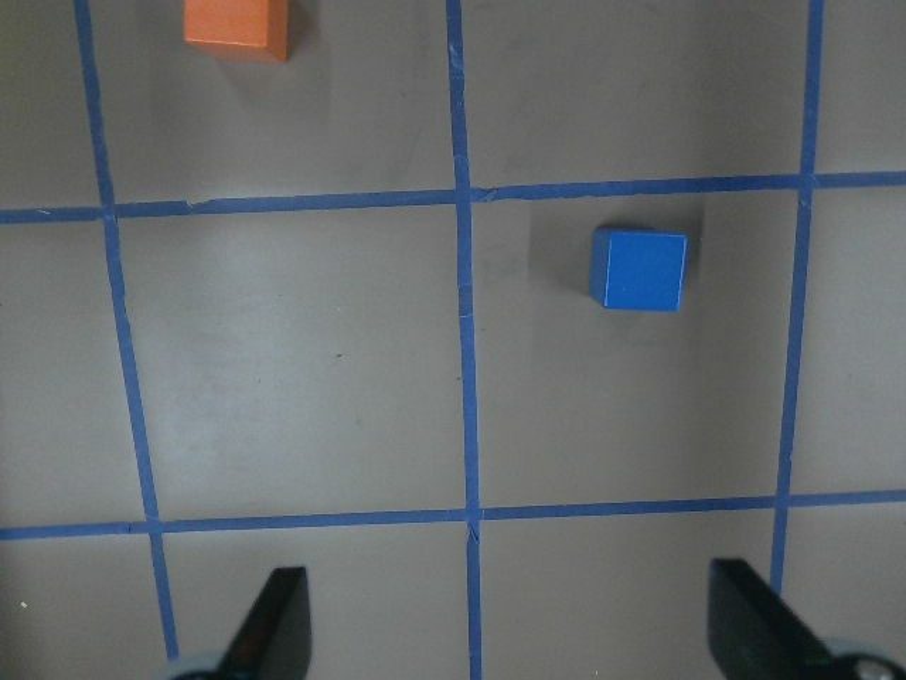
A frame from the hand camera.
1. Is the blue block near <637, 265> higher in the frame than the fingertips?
yes
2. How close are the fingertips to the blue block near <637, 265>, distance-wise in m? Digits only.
0.29
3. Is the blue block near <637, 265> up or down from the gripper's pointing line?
up
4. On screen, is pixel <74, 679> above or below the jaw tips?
below
